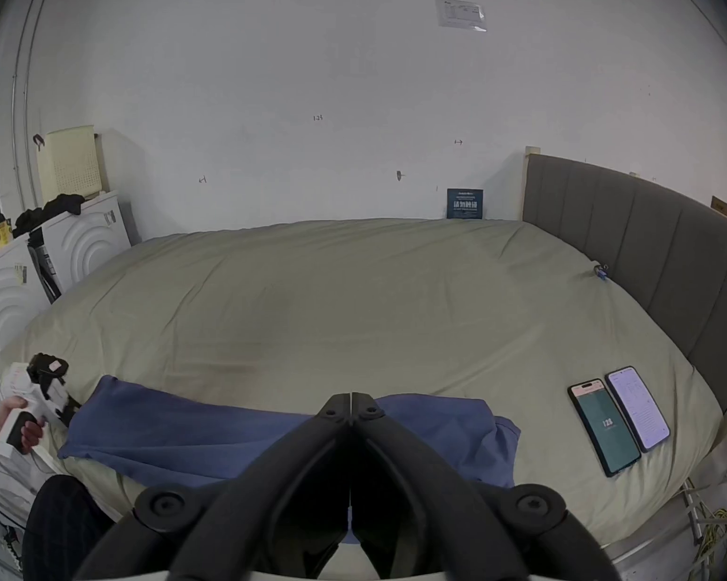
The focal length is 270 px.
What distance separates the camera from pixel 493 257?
2.301 ft

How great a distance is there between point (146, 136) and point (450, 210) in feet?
5.546

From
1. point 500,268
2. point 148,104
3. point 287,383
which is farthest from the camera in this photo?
point 148,104

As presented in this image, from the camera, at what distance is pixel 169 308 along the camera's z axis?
566 mm

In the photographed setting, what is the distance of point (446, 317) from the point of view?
50.2 centimetres

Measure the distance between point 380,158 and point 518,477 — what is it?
1.169 meters

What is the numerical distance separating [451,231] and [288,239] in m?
0.592

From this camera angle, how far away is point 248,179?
1.134 metres

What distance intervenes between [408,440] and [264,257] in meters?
0.818

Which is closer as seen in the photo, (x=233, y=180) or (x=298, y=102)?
(x=298, y=102)

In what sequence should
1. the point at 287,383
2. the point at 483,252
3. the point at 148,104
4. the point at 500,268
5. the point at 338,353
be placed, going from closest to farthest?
the point at 287,383 < the point at 338,353 < the point at 500,268 < the point at 483,252 < the point at 148,104

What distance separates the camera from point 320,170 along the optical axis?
3.651ft

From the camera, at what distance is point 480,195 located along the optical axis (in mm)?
1127

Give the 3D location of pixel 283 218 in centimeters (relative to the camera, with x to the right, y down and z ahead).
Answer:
(-38.8, -35.2, 123.5)

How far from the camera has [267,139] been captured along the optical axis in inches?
40.86

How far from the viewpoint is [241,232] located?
107.2cm

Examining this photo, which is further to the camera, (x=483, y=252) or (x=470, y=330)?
(x=483, y=252)

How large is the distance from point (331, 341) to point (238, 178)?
1.072 metres

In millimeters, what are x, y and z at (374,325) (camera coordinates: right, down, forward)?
(20, 66, 497)

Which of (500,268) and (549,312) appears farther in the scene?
(500,268)

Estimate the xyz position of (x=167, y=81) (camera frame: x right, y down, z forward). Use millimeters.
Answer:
(-1004, -1090, 833)

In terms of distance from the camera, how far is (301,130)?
101.8cm

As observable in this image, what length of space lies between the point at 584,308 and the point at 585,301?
30mm
